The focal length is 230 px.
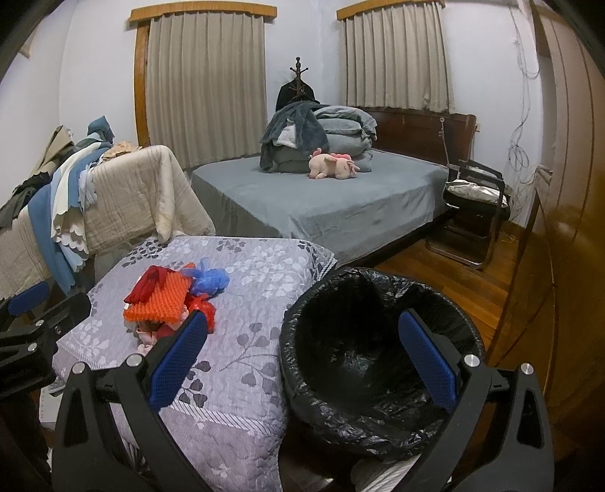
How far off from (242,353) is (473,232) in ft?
6.670

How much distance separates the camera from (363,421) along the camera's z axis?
0.662 ft

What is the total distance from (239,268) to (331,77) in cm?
332.1

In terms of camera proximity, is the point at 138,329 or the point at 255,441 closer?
the point at 255,441

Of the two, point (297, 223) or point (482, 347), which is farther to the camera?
point (297, 223)

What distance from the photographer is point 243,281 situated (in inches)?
19.04

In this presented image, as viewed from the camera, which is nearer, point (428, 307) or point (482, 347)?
point (482, 347)

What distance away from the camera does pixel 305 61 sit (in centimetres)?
249.6

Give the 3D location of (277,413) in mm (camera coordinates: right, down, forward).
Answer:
(-36, 227, 258)

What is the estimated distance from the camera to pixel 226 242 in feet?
2.046

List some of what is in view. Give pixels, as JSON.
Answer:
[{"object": "black-lined bin", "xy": [378, 416]}]

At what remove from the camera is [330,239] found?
1.002 meters

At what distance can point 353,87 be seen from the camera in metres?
2.425

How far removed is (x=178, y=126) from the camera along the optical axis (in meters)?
2.041

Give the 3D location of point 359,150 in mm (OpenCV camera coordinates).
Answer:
(378, -664, 1458)

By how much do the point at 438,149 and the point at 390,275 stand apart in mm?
2183

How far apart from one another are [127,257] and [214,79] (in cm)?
247.1

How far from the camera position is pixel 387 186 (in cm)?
124.9
